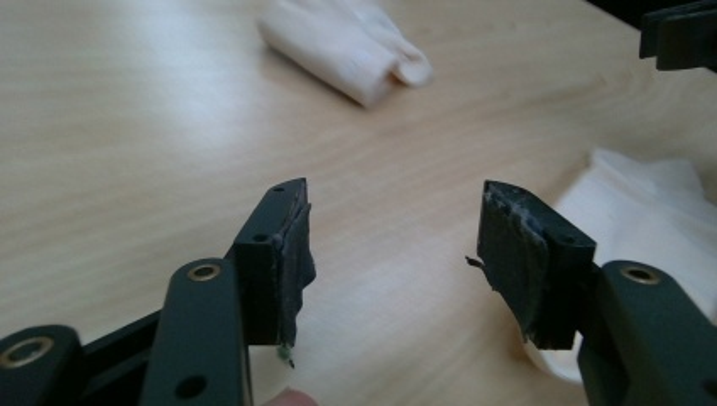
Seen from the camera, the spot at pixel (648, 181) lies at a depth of 21.5 centimeters.
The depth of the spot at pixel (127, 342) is 6.6 centimeters.
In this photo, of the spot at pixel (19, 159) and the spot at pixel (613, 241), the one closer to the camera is the spot at pixel (19, 159).
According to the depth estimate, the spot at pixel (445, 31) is 31.3 centimeters from the camera.
